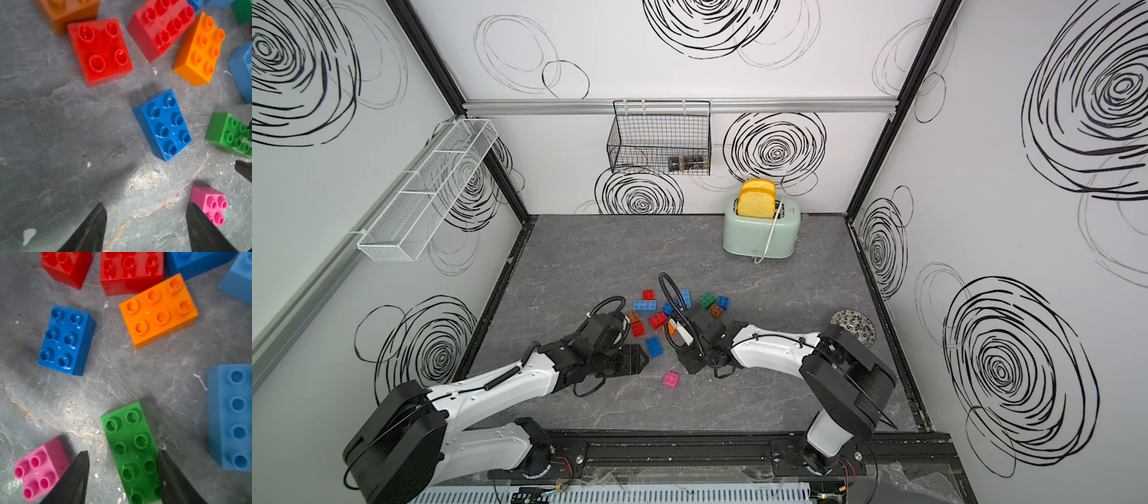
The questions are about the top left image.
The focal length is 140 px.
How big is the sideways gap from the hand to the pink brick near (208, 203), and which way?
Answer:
Probably 6 cm to the right.
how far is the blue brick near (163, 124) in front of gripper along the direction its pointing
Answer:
It's 4 cm.
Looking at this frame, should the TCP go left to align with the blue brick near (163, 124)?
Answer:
No
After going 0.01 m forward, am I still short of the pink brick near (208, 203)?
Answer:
Yes
